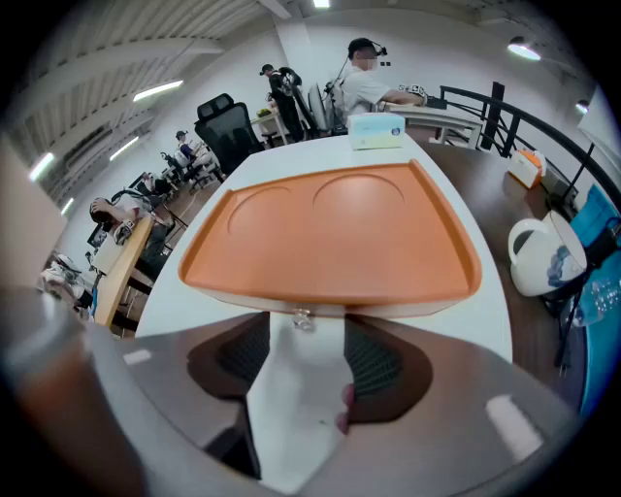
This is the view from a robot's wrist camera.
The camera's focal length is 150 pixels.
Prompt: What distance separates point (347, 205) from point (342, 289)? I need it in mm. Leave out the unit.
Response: 68

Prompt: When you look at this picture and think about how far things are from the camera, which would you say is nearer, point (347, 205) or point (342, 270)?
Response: point (342, 270)

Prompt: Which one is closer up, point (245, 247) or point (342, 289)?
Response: point (342, 289)

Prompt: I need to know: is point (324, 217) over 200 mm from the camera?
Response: No.

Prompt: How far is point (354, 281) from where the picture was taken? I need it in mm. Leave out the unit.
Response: 92

